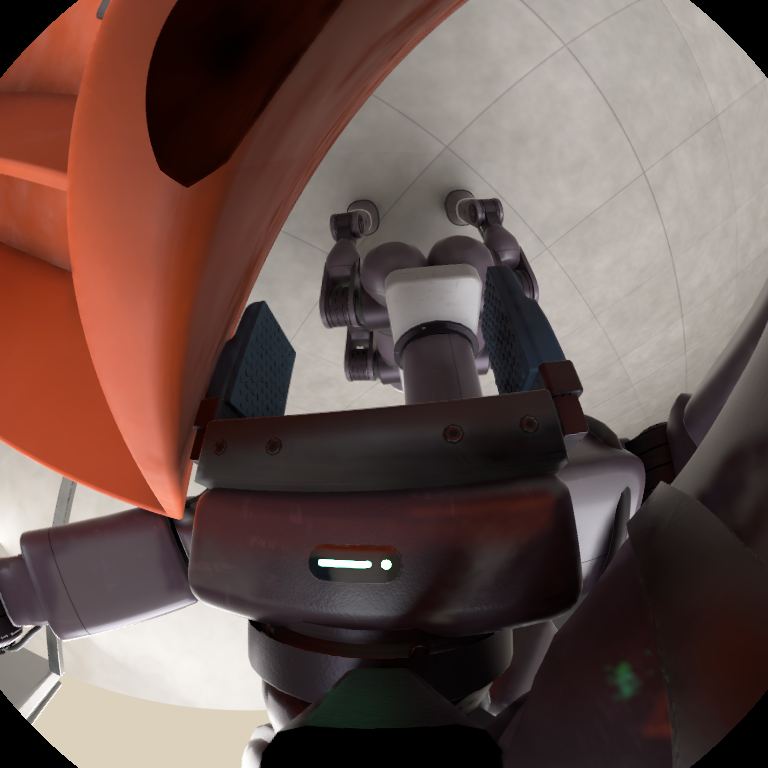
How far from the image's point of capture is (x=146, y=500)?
178 millimetres

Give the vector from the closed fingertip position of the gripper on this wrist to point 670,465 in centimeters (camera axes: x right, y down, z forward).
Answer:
(28.4, 11.2, 5.8)

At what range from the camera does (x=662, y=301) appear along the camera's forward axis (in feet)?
3.801

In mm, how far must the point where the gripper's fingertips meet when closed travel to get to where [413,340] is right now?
488

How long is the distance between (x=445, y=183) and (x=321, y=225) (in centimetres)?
47.2

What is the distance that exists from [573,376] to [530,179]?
112.1cm

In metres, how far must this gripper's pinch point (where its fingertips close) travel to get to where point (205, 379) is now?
0.077

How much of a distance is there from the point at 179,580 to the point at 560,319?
5.601ft

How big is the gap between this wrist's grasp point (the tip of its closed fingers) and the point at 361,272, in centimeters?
52.0

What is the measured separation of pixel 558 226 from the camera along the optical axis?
0.928 m

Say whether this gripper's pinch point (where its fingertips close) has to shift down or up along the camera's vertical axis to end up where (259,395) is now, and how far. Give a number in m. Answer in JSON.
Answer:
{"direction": "down", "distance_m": 0.036}

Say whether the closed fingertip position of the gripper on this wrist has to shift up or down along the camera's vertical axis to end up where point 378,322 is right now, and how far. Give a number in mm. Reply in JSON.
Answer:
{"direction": "up", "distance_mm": 103}

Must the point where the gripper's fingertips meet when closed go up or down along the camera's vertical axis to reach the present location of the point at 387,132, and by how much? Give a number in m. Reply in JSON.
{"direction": "up", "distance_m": 0.752}

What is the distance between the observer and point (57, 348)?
16.0cm

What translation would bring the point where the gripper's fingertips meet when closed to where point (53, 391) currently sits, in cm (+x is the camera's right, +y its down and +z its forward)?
(-30.1, 3.8, 2.0)

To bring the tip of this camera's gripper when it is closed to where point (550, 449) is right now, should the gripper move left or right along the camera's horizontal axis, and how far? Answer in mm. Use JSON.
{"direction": "right", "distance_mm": 39}

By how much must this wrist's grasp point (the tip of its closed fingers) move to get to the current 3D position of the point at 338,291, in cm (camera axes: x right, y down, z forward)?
(-10.0, -17.7, 51.3)

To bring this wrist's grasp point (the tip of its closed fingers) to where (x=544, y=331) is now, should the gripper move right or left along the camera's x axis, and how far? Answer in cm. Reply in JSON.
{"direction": "right", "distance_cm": 5.3}

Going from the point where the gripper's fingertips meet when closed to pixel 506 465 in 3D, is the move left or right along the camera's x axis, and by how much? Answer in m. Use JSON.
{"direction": "right", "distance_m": 0.028}

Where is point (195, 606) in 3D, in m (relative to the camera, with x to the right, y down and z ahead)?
(-2.097, 2.475, 2.150)
